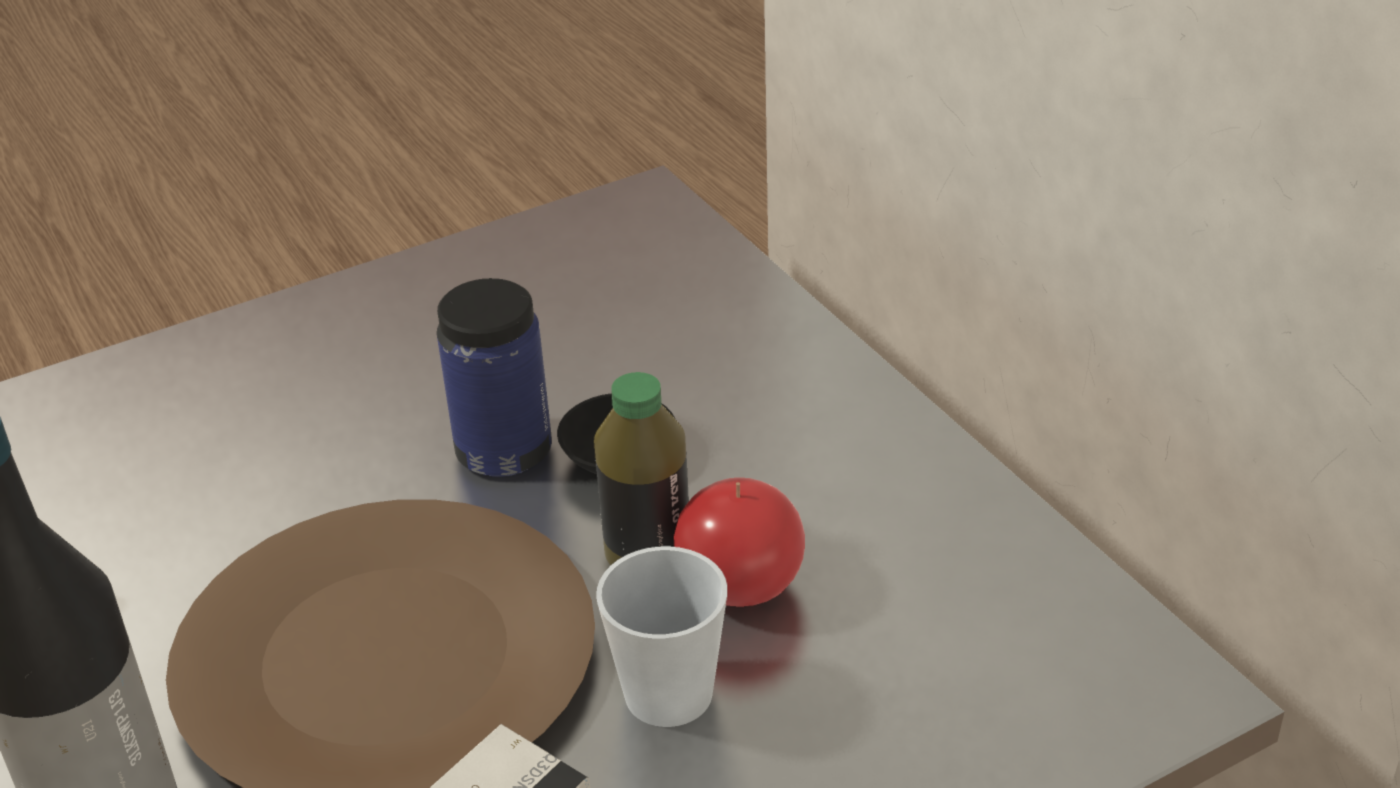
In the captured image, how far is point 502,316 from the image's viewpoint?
1176 mm

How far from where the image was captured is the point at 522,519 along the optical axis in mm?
1207

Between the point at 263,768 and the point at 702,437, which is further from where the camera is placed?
the point at 702,437

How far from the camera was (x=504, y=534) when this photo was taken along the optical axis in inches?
46.32

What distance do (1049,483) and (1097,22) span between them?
1.279 ft

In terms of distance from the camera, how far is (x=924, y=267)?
1.458 metres

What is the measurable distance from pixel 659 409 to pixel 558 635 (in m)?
0.151

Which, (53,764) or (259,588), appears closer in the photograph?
(53,764)

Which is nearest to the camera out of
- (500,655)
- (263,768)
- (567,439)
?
(263,768)

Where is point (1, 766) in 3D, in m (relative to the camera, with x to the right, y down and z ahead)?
(-0.407, 0.217, 1.053)

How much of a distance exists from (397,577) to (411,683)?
95 mm

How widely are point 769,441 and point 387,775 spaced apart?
37.6cm

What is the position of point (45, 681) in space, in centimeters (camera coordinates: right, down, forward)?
(-31.4, 13.8, 86.8)

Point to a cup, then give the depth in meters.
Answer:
[664,605], 1.074 meters

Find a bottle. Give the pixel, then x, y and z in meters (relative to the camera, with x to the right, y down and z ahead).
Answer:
[639,469], at (-0.037, 0.046, 1.103)

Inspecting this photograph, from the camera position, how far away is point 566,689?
3.495ft

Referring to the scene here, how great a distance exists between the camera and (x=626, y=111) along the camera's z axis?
11.222ft

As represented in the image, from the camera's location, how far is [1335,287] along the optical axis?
1.057 metres

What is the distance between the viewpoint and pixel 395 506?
120.0cm
